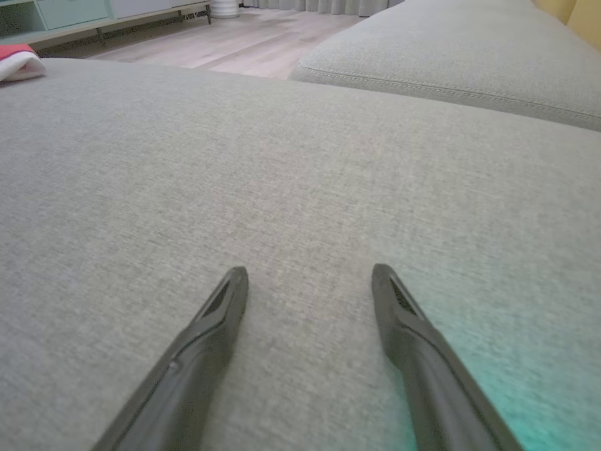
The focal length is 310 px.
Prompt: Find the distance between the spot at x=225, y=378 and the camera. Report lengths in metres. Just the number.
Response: 0.082

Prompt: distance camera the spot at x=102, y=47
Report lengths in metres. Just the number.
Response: 2.175

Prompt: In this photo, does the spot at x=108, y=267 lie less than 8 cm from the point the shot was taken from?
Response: No.

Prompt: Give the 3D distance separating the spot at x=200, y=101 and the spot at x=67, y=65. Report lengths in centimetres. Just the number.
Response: 22.9

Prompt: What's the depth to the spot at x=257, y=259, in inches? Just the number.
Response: 4.4

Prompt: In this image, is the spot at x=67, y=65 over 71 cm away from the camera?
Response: No.

